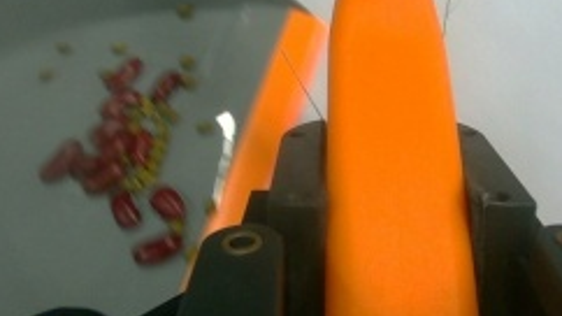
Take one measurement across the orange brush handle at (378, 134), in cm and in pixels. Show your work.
Actual size ≈ 2.2 cm
Endpoints: (328, 134), (456, 134)
Size in pixels = 456 − 328 = 128 px
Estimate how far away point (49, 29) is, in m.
0.21
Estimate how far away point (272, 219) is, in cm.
7.8
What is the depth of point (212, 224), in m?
0.17
